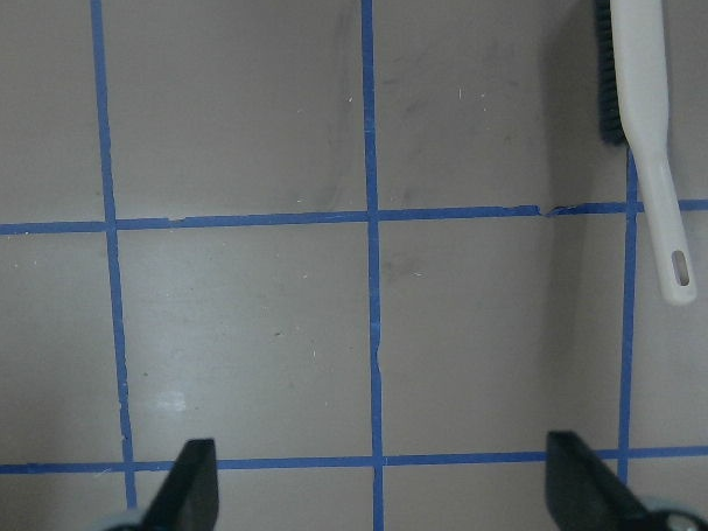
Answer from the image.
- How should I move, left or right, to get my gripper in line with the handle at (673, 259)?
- right
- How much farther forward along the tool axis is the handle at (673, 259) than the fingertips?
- 26.5 cm
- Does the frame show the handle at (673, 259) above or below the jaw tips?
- above
